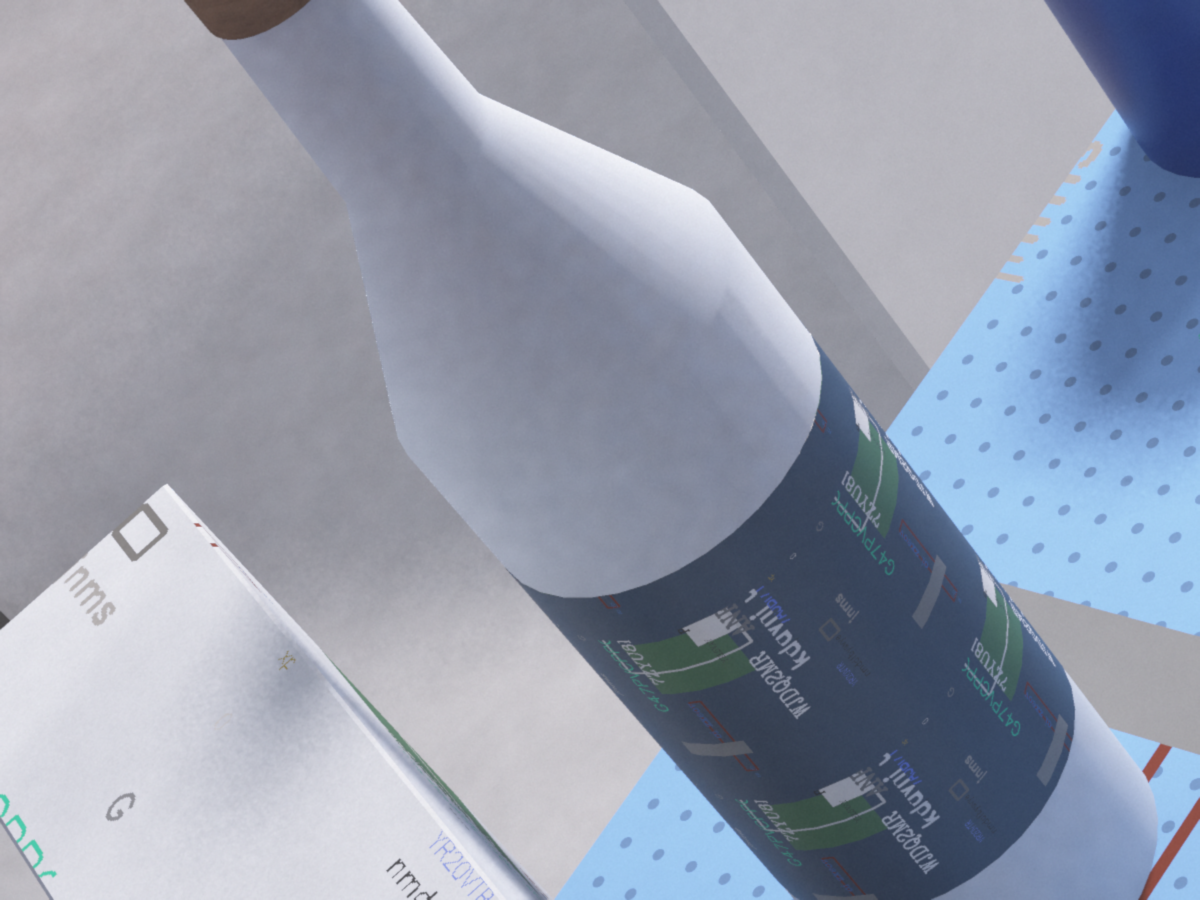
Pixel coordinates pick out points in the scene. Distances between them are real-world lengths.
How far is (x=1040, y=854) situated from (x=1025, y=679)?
0.038m

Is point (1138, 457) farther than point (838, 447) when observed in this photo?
Yes

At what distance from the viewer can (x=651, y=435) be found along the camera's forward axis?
0.787 m

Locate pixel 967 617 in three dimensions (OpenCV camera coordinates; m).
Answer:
(0.074, 0.034, 0.852)

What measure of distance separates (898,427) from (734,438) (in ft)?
0.810

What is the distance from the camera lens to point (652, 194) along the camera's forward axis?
0.798 metres

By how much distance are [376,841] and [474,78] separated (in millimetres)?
2354

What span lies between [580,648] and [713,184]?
1.966m

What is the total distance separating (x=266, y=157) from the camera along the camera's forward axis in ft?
10.220

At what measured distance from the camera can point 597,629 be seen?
2.706 ft

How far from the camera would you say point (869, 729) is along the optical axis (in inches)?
33.11

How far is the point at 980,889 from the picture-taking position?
87.3 cm

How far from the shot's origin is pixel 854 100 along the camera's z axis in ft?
7.430

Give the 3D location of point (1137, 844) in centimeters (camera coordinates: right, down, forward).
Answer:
(11.4, 8.4, 89.8)

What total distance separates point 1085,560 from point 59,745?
0.295 metres

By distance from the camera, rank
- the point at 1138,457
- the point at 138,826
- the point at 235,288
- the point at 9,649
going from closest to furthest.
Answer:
the point at 138,826 < the point at 9,649 < the point at 1138,457 < the point at 235,288

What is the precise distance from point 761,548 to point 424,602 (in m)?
1.866

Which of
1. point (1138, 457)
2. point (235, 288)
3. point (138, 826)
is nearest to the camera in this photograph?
point (138, 826)

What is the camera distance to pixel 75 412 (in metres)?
3.029

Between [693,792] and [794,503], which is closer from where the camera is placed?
[794,503]

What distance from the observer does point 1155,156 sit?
1046 millimetres

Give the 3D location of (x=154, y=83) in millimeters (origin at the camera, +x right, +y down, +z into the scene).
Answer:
(-345, -284, 3273)

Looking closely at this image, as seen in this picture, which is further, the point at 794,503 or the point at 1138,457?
the point at 1138,457
